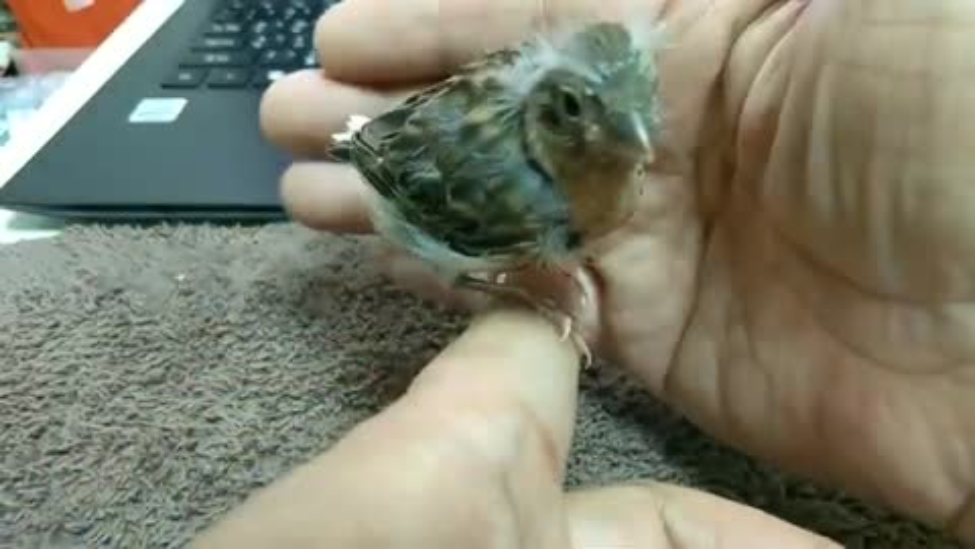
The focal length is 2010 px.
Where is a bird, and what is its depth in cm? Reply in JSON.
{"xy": [514, 159], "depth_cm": 37.7}
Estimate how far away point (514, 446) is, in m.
0.346
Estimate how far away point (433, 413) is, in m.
0.339
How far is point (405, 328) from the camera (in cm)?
44.3
